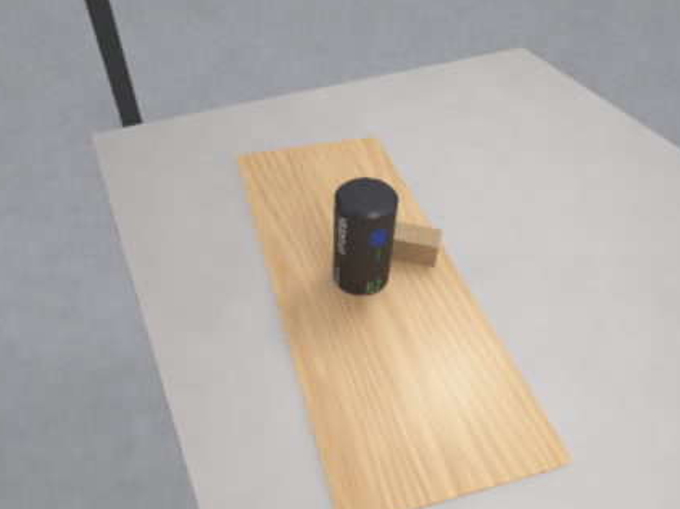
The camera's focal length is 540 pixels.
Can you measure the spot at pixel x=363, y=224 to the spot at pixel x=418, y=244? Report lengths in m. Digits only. 0.118
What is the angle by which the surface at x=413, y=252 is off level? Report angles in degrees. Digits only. 89
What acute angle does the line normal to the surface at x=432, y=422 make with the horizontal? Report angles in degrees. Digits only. 90
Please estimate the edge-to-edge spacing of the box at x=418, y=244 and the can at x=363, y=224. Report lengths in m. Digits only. 0.010
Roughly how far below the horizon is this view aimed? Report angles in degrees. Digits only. 44
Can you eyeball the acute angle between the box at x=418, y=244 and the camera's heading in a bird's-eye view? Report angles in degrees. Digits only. 77
